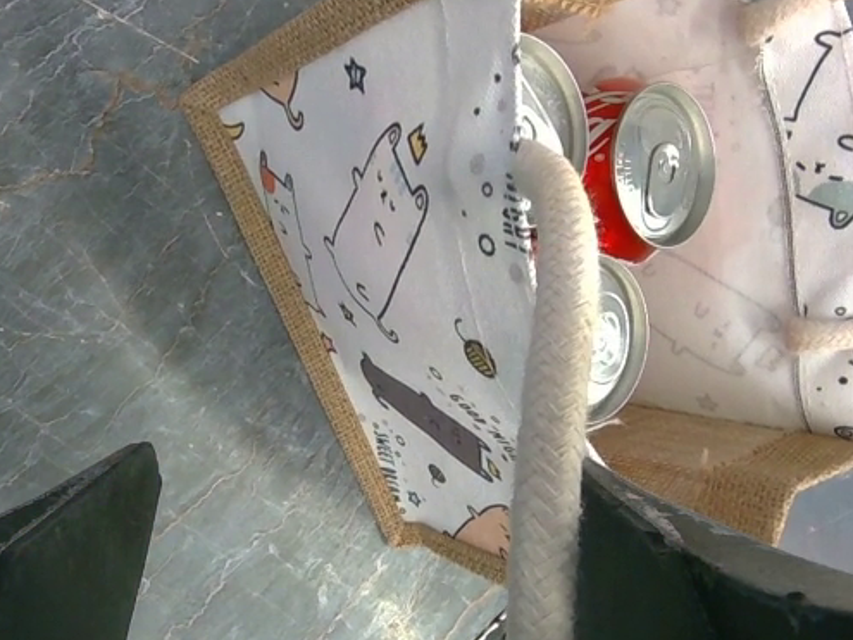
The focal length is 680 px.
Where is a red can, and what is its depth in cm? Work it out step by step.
Pixel: (650, 144)
Edges: (649, 85), (649, 254)
Span in the image = 254 - 85 = 169 px
True span ~ 5.3 cm
Distance from the camera = focal length * true span / span in the image = 680 * 5.3 / 169 = 21.3 cm
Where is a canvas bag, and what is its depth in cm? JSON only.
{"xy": [743, 480], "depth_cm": 22.2}
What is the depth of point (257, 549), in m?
0.286
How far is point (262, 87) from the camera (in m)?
0.214
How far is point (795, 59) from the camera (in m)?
0.218
